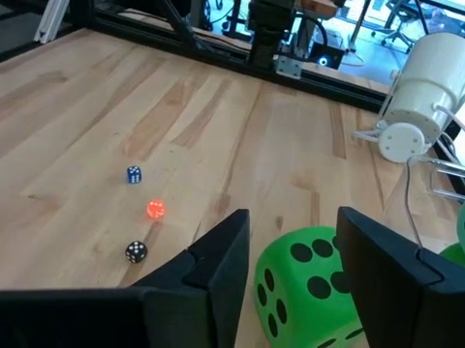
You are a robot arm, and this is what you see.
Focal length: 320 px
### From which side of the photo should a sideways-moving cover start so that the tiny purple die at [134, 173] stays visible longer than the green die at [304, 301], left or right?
Right

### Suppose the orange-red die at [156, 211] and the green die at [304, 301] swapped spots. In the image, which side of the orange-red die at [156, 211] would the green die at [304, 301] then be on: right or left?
Left

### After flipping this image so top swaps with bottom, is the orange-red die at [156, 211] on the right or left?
Left

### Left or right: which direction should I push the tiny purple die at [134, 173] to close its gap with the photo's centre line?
Right

